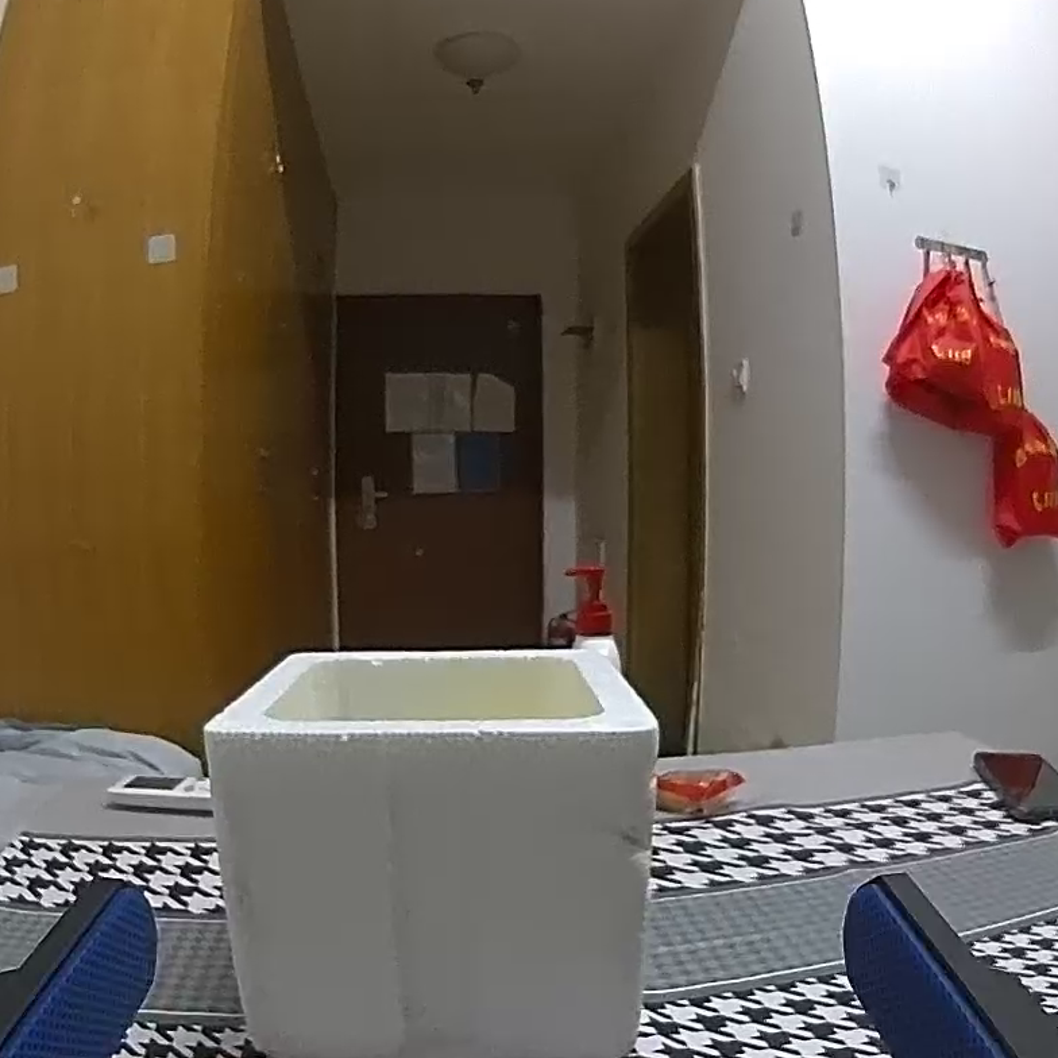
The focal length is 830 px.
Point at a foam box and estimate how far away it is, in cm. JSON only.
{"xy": [435, 829], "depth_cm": 31.5}
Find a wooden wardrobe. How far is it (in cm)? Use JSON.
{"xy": [142, 323], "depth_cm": 146.4}
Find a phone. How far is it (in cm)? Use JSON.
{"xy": [1034, 792], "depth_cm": 60.3}
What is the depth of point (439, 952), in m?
0.33
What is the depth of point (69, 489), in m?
1.50
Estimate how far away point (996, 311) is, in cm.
151.9
